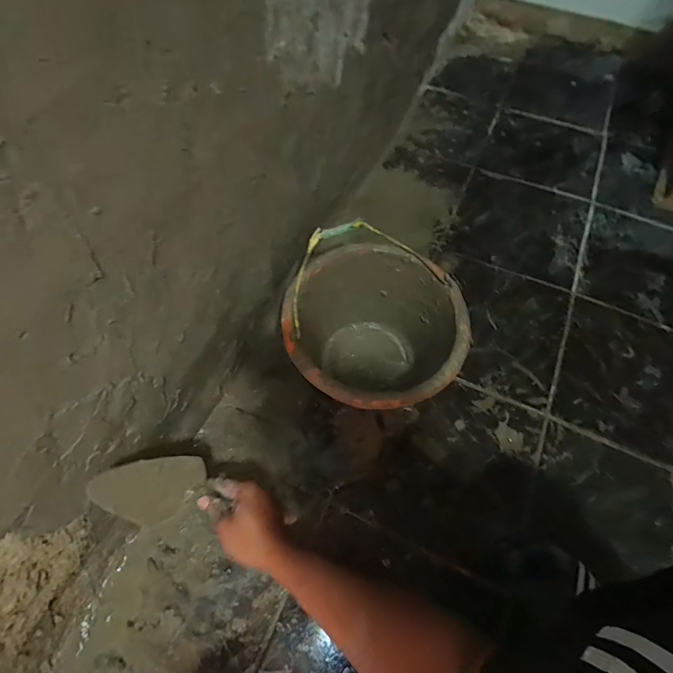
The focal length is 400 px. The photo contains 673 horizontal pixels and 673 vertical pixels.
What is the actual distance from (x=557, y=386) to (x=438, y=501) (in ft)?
1.070

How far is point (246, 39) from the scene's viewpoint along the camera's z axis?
429 millimetres

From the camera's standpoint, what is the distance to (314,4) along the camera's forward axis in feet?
1.687

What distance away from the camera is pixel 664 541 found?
674 mm

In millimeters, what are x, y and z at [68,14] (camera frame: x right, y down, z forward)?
(-180, -216, 270)

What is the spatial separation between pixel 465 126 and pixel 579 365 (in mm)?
686

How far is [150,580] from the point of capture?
0.616 m

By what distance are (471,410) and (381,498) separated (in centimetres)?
23.7

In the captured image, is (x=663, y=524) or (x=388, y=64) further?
(x=388, y=64)

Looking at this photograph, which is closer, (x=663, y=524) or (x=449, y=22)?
(x=663, y=524)

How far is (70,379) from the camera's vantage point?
397 mm

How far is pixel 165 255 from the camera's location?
44.8 cm

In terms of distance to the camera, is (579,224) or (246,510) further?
(579,224)

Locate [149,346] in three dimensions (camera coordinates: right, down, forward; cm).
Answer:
(-22.7, 1.3, 48.9)

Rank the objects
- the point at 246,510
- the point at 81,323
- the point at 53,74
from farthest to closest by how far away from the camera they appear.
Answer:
1. the point at 246,510
2. the point at 81,323
3. the point at 53,74

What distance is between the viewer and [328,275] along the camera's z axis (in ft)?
2.302

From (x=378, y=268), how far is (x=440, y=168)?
0.489 meters

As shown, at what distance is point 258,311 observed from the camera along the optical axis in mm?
754

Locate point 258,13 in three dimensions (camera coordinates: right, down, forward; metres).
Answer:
(-0.083, -0.346, 0.431)

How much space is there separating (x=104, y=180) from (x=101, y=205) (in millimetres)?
22

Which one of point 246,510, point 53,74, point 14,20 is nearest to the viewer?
point 14,20

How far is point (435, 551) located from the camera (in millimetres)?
632
